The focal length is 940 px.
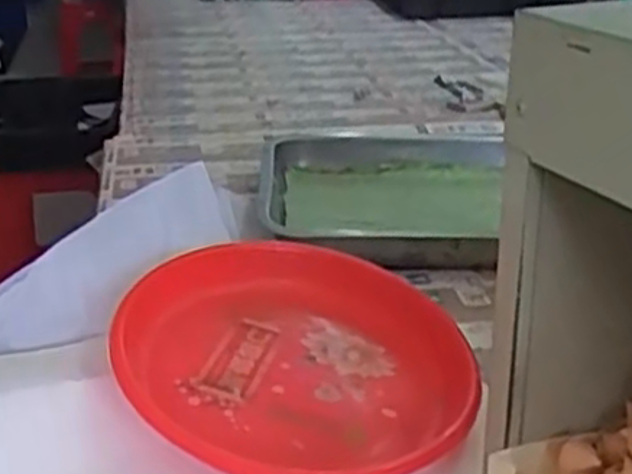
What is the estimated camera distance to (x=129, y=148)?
3.646 feet

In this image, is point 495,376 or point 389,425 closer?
point 495,376

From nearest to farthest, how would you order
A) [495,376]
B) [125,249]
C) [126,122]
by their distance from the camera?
[495,376] → [125,249] → [126,122]

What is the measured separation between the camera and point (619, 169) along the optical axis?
423mm

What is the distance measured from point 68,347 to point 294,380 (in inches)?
6.44

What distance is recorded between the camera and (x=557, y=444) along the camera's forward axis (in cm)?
53.9

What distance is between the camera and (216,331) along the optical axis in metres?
0.657

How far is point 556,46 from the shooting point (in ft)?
1.436

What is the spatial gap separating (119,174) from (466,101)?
1.421ft

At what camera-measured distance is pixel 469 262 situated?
800mm

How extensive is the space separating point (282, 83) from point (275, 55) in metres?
0.133

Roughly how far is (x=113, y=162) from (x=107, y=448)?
54.9 cm

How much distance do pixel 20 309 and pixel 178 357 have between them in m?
0.128

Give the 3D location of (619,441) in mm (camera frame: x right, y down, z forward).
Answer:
(170, 115, 537)

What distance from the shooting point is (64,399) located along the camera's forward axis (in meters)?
0.584

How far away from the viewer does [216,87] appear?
1.284 m

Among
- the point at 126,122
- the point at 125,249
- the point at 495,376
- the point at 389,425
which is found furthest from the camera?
the point at 126,122

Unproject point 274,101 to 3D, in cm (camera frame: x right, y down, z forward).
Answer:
(-5.7, -18.4, 127.8)

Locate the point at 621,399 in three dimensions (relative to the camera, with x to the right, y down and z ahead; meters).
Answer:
(0.180, 0.096, 0.564)

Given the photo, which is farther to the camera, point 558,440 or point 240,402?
point 240,402

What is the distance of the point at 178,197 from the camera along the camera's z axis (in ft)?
2.291

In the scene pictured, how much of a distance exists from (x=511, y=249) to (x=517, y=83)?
0.090m

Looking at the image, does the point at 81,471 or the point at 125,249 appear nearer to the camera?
the point at 81,471
